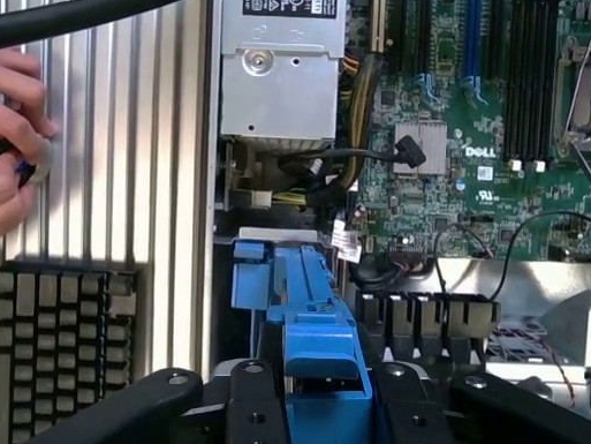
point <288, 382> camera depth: 11.3 centimeters
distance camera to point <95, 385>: 39.0 centimeters
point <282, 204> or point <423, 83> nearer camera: point <282, 204>
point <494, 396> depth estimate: 10.0 centimeters
